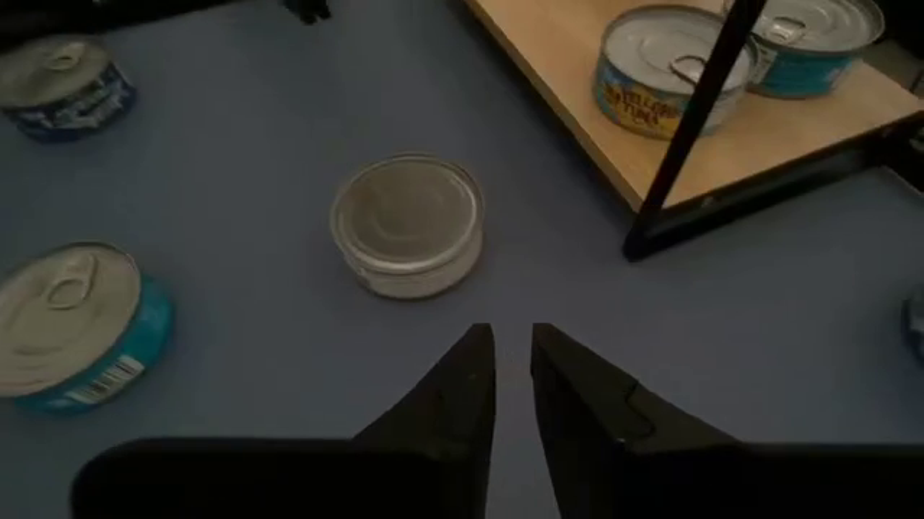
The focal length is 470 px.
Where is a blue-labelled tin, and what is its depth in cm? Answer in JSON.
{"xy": [813, 33], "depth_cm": 26.8}
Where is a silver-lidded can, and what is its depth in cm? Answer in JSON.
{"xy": [409, 206], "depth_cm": 26.2}
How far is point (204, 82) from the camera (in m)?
0.380
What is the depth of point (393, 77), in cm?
37.7
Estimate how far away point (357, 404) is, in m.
0.235
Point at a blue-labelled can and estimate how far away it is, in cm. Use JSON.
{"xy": [84, 309], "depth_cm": 23.5}
